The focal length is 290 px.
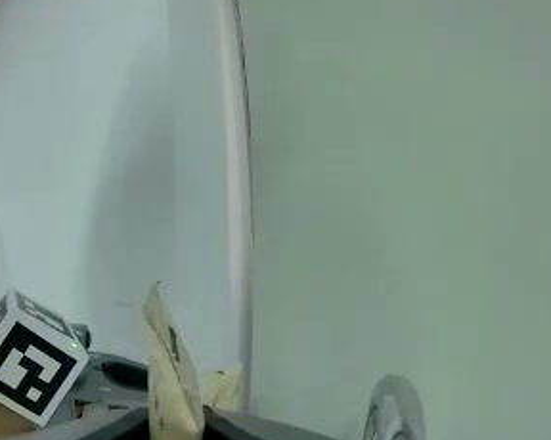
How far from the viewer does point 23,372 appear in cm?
12.5

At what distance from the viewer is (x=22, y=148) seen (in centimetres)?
60.0

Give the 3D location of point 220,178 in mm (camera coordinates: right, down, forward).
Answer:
(-86, -69, 473)

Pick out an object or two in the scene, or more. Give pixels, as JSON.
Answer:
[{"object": "similar beige wrapped stick", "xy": [173, 387]}]

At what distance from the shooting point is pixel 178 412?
0.240 feet

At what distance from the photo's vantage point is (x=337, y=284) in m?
0.434

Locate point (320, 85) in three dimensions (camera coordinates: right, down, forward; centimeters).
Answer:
(7.6, -20.8, 45.7)

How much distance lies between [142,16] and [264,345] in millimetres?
583

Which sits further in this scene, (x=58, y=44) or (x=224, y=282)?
(x=58, y=44)

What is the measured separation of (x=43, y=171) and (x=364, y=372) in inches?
30.11

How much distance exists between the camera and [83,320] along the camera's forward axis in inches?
17.92

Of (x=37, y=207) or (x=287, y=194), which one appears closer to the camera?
(x=287, y=194)

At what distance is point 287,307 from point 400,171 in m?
0.257

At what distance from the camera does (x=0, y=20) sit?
32.49 inches

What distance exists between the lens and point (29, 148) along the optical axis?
573 millimetres

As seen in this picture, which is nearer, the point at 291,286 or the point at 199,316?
the point at 199,316

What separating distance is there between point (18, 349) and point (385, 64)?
53.9 cm

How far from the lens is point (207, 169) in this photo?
435mm
